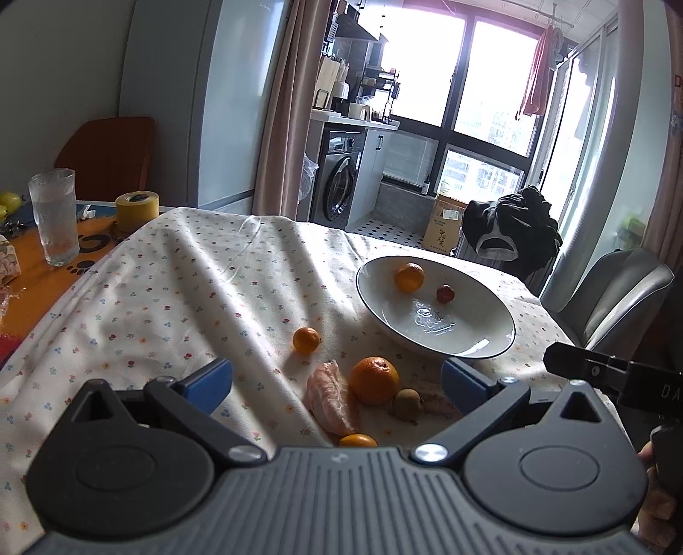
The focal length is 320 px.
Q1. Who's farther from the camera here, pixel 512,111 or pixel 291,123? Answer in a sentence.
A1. Of pixel 512,111 and pixel 291,123, the one with the larger depth is pixel 512,111.

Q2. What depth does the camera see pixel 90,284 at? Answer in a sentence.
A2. Pixel 90,284 sits 29.3 centimetres from the camera.

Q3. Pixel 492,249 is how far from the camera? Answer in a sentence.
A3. Seen from the camera, pixel 492,249 lies at a depth of 118.2 centimetres.

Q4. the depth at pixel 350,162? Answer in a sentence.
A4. From the lens, pixel 350,162 is about 194.7 centimetres away.

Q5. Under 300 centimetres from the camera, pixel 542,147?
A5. yes

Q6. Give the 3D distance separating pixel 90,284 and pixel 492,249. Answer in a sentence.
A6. Pixel 90,284 and pixel 492,249 sit about 129.1 centimetres from each other.

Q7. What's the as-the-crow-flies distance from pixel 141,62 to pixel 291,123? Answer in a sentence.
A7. The straight-line distance between pixel 141,62 and pixel 291,123 is 68.2 centimetres.

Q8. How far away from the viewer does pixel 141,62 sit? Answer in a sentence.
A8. Pixel 141,62 has a depth from the camera of 78.2 centimetres.

